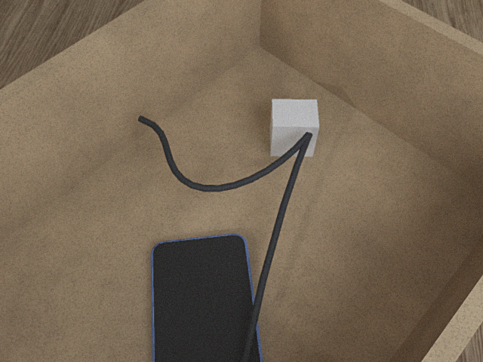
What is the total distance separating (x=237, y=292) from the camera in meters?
0.340

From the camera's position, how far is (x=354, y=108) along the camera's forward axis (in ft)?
1.450

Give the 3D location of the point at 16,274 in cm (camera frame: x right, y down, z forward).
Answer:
(-17.3, 7.2, 35.7)

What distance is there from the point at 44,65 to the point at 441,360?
29.3cm

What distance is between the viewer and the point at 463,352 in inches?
12.92

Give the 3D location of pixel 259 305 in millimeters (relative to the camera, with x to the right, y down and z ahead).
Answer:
(13, 86, 320)

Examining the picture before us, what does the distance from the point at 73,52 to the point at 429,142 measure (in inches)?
11.66

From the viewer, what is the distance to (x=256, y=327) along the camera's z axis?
12.88 inches

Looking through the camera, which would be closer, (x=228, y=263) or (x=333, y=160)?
(x=228, y=263)

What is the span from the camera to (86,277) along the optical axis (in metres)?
0.355

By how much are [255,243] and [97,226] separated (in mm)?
130

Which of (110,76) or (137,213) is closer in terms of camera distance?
(110,76)

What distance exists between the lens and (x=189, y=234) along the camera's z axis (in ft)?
1.226

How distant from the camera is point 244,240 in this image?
1.190 feet

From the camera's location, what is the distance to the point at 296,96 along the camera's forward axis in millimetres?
450

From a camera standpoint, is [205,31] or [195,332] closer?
[195,332]

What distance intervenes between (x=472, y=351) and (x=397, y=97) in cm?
20.6
